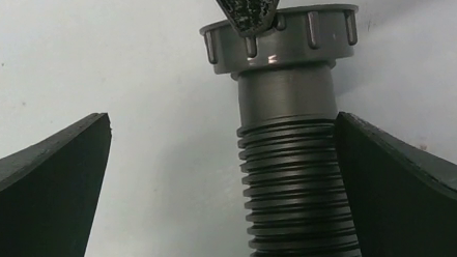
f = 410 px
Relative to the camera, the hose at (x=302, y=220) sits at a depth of 13.6 centimetres.
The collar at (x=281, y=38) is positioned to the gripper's right.
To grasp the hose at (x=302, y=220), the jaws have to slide right.
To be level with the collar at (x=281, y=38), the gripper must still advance 2.4 centimetres.
